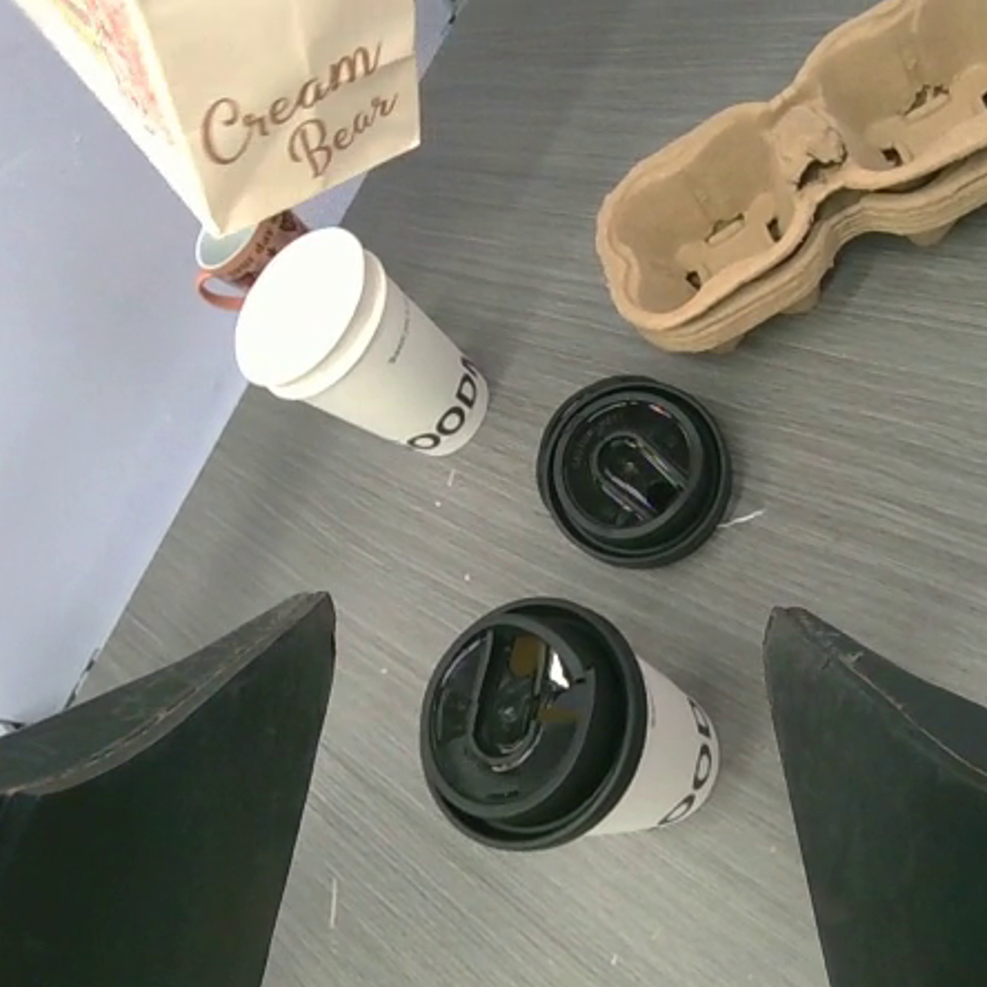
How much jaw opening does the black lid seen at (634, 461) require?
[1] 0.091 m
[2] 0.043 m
1

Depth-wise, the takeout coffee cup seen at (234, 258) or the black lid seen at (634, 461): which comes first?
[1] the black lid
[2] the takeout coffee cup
1

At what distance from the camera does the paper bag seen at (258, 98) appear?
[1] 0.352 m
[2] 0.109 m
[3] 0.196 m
1

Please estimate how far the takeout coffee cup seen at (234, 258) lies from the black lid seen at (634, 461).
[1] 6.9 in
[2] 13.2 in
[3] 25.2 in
2

